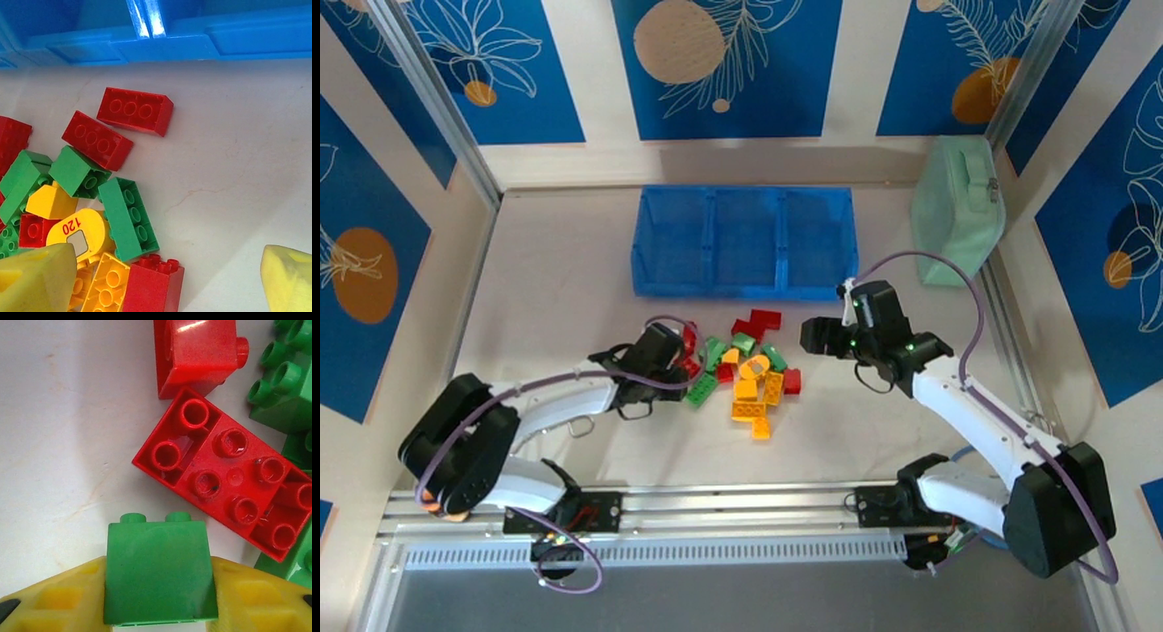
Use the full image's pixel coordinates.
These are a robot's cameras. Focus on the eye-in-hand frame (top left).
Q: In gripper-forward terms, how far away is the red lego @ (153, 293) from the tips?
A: 5.3 centimetres
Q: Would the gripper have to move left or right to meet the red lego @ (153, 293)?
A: left
